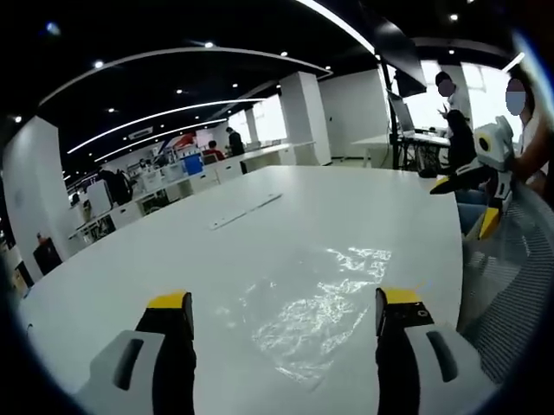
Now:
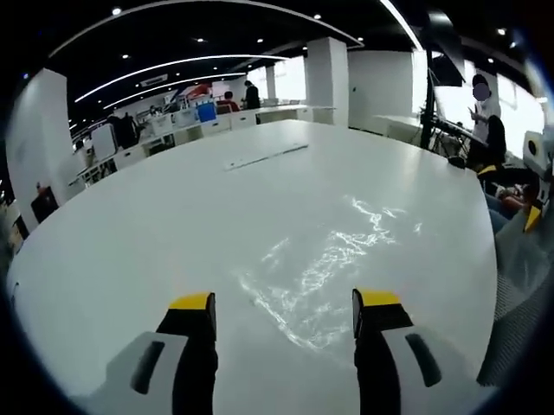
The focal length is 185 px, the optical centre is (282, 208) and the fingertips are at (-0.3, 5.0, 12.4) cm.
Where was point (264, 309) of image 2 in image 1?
[251, 344]
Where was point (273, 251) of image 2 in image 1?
[256, 291]
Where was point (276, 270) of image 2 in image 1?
[260, 308]
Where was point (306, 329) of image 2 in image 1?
[293, 360]
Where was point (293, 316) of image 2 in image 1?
[280, 349]
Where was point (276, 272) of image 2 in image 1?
[260, 310]
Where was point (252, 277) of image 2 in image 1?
[238, 316]
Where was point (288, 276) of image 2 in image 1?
[272, 313]
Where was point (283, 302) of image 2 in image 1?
[269, 336]
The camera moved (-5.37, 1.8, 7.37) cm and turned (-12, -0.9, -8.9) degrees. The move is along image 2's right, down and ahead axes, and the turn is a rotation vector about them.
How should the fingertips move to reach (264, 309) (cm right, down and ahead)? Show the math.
Match in image 1: (251, 344)
Lens distortion: too large to triangulate
Depth by eye ≈ 15.0 cm
Right of the camera ≈ -1.7 cm
Down from the camera ≈ 9.2 cm
Offset = (right, down, depth) − fingertips = (-1.7, 9.2, 15.0) − (-0.3, 5.0, 12.4) = (-1.4, 4.2, 2.6) cm
Between the fingers? no
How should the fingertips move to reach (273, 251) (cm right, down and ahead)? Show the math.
Match in image 1: (256, 291)
Lens distortion: too large to triangulate
Depth by eye ≈ 21.1 cm
Right of the camera = (x − centre x) × depth ÷ focal length = (273 − 282) × 21.1 ÷ 185 = -1.0 cm
Down from the camera = (y − centre y) × depth ÷ focal length = (251 − 208) × 21.1 ÷ 185 = 4.9 cm
Offset = (right, down, depth) − fingertips = (-1.0, 4.9, 21.1) − (-0.3, 5.0, 12.4) = (-0.7, -0.1, 8.7) cm
Between the fingers? no
